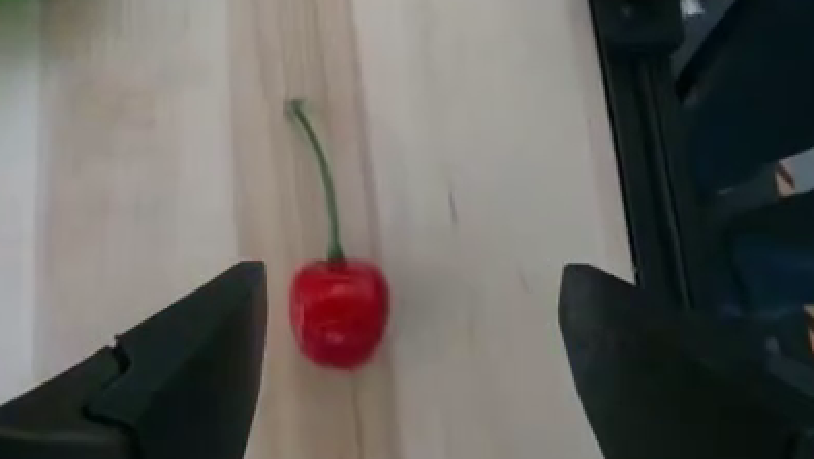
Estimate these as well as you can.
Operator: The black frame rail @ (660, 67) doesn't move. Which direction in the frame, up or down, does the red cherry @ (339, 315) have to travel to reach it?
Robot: Up
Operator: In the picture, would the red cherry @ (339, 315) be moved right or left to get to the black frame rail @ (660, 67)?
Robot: Right
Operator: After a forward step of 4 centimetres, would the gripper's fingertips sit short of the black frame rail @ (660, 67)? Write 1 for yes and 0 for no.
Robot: 1
